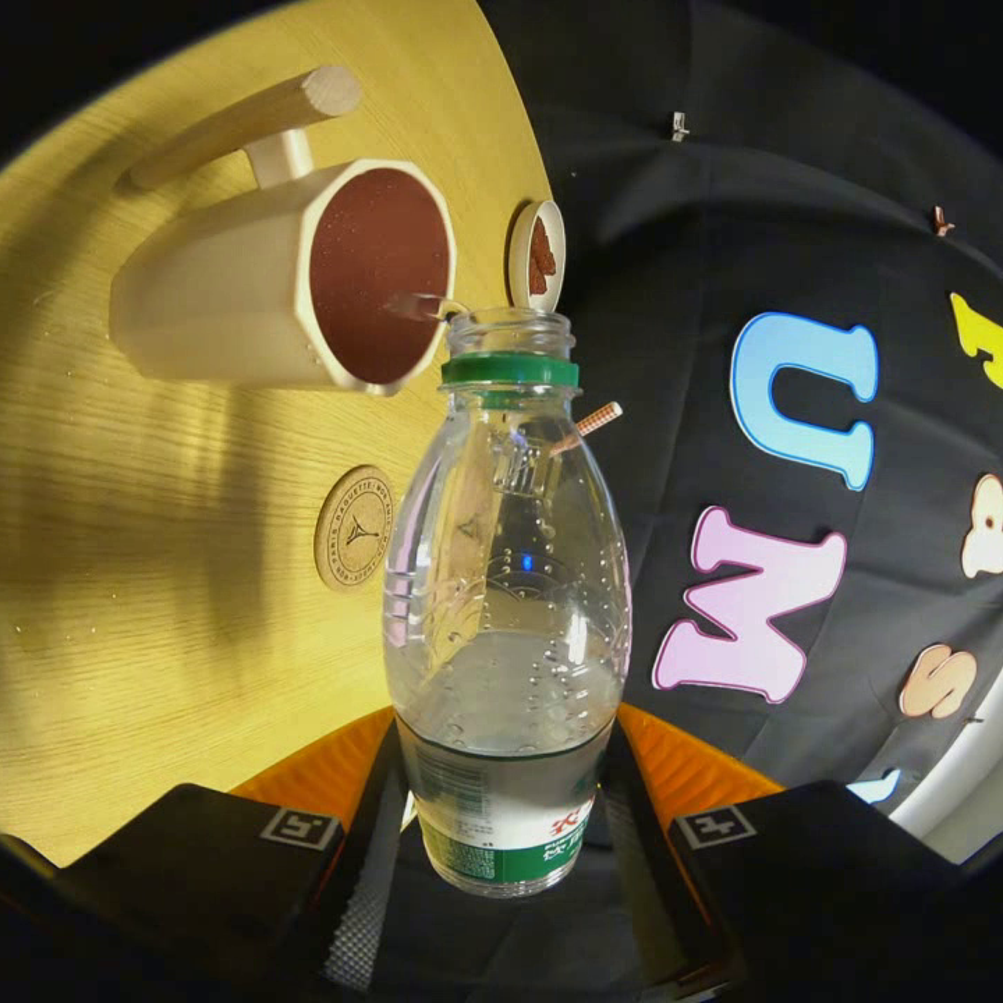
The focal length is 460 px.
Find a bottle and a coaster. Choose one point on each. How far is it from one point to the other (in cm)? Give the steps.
Bottle: at (506, 599), depth ≈ 9.0 cm
Coaster: at (354, 528), depth ≈ 29.8 cm
Offset across the image ≈ 10.6 cm
Depth offset = 29.8 - 9.0 = 20.8 cm
Distance = sqrt(offset across the image^2 + depth offset^2) = sqrt(10.6^2 + 20.8^2) = 23.3 cm
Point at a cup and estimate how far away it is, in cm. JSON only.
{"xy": [289, 279], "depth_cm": 6.8}
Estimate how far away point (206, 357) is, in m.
0.090
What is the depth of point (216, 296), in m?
0.073
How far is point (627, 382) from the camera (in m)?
0.703
